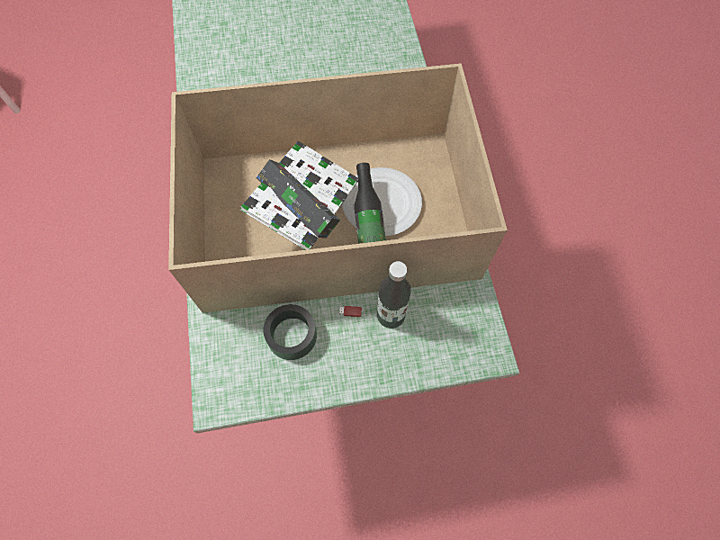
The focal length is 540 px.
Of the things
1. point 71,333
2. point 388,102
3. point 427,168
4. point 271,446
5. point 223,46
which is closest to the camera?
point 388,102

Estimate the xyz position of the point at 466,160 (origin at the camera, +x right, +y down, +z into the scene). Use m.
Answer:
(0.227, -0.233, 1.147)

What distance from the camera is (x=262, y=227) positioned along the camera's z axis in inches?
47.84

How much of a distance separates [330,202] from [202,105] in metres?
0.337

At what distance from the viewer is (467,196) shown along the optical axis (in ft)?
3.852

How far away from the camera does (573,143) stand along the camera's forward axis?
7.105ft

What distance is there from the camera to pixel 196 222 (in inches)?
45.04

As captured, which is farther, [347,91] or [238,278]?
[347,91]

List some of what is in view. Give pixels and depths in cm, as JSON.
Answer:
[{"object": "plug", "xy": [351, 310], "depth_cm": 112.6}, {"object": "bottle", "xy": [393, 297], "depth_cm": 97.9}, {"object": "book", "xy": [315, 180], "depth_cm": 113.6}]

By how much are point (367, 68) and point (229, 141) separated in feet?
1.405

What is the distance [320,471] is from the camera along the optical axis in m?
1.658

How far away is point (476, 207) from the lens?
3.657ft

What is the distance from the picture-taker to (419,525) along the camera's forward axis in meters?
1.596

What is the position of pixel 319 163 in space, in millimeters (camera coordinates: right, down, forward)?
(-88, -230, 1163)

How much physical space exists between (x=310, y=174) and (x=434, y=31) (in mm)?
1608

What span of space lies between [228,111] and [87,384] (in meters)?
1.122

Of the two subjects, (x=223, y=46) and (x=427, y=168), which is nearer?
(x=427, y=168)

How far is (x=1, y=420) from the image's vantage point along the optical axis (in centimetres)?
172.0
